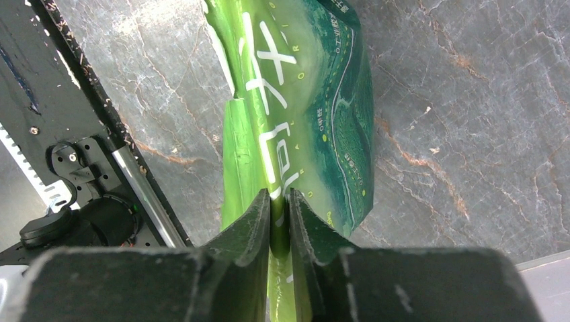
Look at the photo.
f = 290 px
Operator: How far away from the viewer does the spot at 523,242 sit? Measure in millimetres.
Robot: 353
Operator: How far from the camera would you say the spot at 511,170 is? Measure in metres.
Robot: 0.327
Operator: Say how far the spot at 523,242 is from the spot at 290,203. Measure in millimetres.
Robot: 379
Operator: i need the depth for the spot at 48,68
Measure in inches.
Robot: 12.6
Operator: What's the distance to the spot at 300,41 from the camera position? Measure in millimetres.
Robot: 140
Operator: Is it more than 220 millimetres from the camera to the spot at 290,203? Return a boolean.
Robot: False
